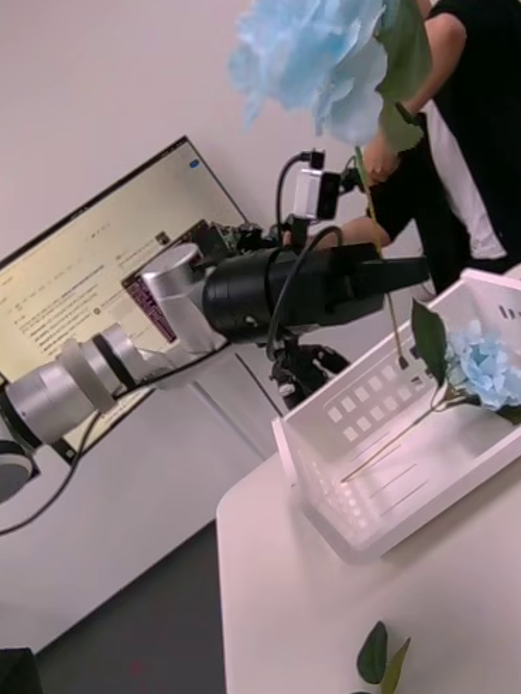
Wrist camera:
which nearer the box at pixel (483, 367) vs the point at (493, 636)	The point at (493, 636).
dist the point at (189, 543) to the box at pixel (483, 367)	7.7 feet.
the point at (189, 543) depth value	8.9 feet.
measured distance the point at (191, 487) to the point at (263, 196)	4.5 feet.
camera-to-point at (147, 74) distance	7.3 feet.
